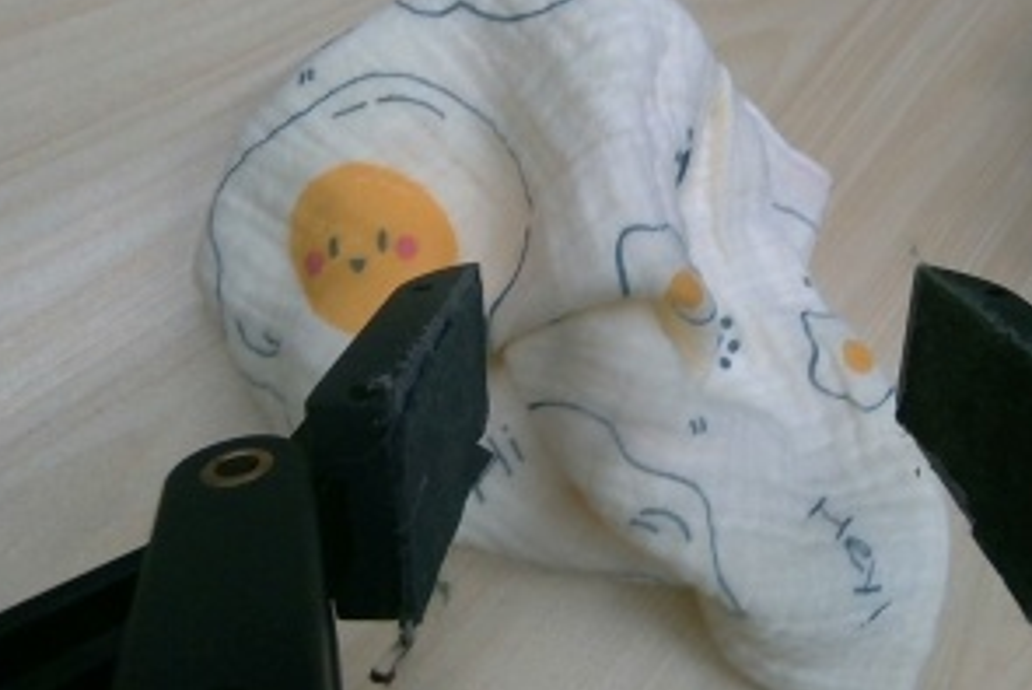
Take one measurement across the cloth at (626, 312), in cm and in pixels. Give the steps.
True span ≈ 17.3 cm
Edge pixels: (291, 82), (946, 532)
Span in pixels = √((946 − 291)² + (532 − 82)²) = 795 px
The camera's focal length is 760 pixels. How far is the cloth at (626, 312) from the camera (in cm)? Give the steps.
Distance = focal length × true span ÷ span in pixels = 760 × 17.3 ÷ 795 = 16.5 cm
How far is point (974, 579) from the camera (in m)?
0.214
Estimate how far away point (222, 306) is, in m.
0.144
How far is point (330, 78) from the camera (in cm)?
14.7
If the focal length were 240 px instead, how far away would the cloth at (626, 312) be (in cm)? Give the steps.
Distance = focal length × true span ÷ span in pixels = 240 × 17.3 ÷ 795 = 5.2 cm
